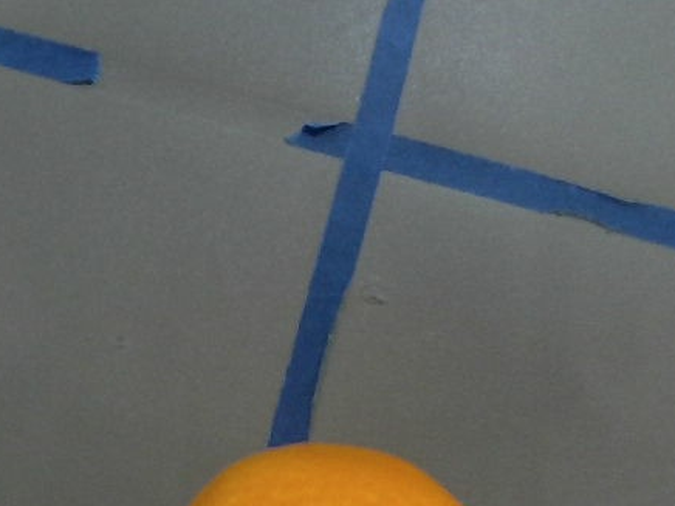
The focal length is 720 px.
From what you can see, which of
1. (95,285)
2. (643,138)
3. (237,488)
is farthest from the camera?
(643,138)

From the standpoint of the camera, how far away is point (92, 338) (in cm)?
17.1

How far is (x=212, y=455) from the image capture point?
172mm

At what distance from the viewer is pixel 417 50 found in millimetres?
189

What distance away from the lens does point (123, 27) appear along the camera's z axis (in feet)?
0.592

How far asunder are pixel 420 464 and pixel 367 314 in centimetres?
3.8

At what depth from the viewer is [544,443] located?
181 mm

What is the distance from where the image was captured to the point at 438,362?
7.10 inches

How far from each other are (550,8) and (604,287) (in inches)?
2.96

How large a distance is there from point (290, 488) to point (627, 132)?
12.5 centimetres

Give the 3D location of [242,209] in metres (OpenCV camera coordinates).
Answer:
(-0.024, -0.011, 0.179)

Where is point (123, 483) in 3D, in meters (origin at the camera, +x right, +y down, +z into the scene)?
(-0.051, 0.055, 0.169)

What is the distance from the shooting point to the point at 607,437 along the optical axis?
0.600 ft

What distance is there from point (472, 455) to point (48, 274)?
11.2 centimetres

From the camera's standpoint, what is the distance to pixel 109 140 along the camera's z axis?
0.177 metres

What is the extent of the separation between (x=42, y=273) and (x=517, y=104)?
12.9cm

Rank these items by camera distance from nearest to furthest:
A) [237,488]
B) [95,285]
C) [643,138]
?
1. [237,488]
2. [95,285]
3. [643,138]

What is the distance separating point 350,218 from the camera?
182 millimetres

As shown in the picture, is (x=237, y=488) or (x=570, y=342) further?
(x=570, y=342)

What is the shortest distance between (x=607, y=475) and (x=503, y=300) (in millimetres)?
48

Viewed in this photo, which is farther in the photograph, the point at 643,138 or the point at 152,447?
the point at 643,138

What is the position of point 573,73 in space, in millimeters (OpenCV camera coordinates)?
(62, -48, 193)
